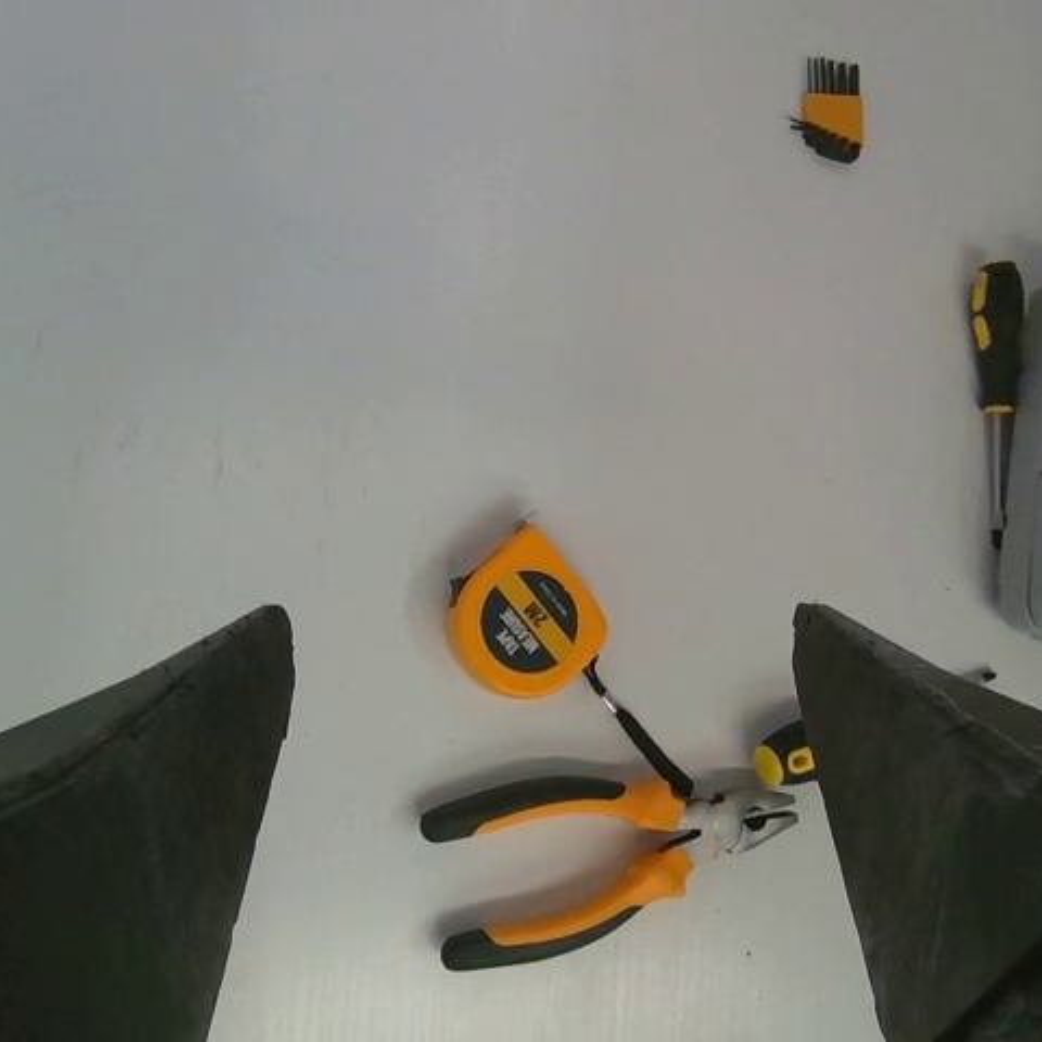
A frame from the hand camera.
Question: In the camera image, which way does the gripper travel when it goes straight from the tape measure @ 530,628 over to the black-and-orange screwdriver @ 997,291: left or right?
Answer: Right

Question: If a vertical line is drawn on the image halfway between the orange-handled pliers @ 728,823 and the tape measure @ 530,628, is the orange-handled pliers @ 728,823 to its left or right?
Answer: Right

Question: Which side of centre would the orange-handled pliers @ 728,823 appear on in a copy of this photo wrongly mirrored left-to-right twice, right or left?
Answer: Right

